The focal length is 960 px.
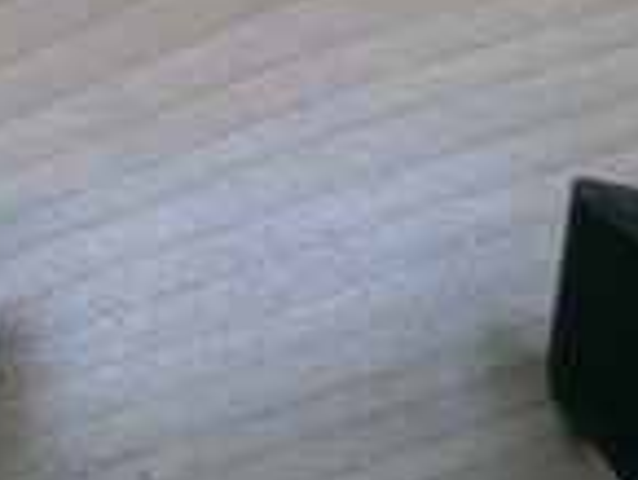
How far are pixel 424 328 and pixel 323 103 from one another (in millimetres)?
33

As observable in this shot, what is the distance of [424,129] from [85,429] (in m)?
0.058

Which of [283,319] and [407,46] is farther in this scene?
[407,46]

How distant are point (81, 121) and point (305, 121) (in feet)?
0.097

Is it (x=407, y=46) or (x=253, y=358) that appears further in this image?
(x=407, y=46)

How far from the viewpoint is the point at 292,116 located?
0.416ft

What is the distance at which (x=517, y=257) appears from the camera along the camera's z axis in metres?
0.122

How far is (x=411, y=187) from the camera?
0.408 feet

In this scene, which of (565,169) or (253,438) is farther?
(565,169)

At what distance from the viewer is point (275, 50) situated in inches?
5.16

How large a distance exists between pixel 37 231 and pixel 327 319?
3.7 cm

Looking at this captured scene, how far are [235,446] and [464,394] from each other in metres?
0.027

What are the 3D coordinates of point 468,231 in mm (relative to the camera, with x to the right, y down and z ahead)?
(18, -1, 123)

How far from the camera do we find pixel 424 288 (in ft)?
0.388

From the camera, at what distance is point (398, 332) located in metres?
0.115

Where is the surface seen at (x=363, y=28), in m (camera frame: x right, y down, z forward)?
(0.006, -0.030, 0.135)

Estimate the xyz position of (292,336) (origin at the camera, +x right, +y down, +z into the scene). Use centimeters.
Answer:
(-0.3, 1.1, 11.3)

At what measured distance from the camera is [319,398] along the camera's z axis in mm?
111

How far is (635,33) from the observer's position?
0.140 metres

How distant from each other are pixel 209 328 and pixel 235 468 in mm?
17

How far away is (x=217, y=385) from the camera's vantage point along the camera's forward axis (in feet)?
0.359
